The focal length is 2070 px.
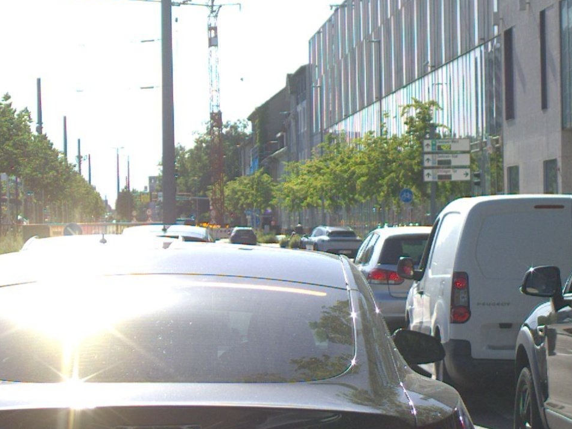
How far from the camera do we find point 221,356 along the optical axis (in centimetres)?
826

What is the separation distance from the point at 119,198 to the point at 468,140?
69.8 feet

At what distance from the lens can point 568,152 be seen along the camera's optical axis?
249 ft

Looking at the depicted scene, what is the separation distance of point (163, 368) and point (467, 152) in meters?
71.9

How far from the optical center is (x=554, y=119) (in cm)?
7830

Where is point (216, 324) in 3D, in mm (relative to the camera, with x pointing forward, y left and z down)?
(5716, 192, 304)

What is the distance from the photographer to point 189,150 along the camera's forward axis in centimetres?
6846

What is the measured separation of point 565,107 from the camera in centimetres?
7604

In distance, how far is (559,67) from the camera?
77410 mm

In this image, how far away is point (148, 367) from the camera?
8.12 meters

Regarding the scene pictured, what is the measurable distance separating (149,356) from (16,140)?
66.5 meters

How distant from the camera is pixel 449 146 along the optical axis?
7963 centimetres

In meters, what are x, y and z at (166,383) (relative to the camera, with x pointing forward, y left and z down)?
(8.23, 0.48, 0.67)

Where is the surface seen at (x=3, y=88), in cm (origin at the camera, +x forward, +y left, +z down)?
(7406, 1016, -448)

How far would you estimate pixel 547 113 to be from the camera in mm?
79839
